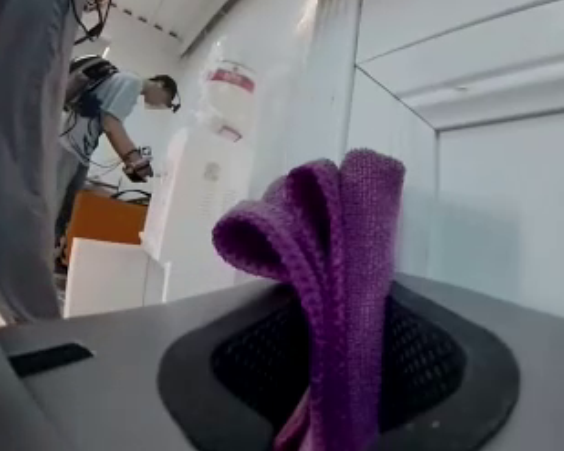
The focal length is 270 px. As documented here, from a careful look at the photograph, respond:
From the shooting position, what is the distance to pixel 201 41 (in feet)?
10.12

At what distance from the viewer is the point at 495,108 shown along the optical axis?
0.254ft

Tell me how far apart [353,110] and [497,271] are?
0.338 feet

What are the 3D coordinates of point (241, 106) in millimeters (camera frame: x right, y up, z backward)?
(-175, 459, -1044)

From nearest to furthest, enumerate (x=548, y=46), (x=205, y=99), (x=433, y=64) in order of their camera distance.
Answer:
1. (x=548, y=46)
2. (x=433, y=64)
3. (x=205, y=99)

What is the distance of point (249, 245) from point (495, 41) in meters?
0.13

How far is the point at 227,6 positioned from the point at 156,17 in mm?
1303

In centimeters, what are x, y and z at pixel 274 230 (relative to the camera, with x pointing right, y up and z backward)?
(-0.2, -0.2, -8.0)

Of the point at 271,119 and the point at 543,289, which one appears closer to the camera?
the point at 543,289

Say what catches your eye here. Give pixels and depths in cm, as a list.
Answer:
- ribbed purple cloth (336, 285): 8.2 cm

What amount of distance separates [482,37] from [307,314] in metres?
0.13

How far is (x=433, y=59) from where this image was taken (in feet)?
0.32

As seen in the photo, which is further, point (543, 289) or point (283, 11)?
point (283, 11)

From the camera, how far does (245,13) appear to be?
6.311ft

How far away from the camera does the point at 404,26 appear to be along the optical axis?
0.359ft

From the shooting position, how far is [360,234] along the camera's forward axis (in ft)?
0.27

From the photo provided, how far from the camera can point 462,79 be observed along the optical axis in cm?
8.6

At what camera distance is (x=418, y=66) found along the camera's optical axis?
10.3 cm
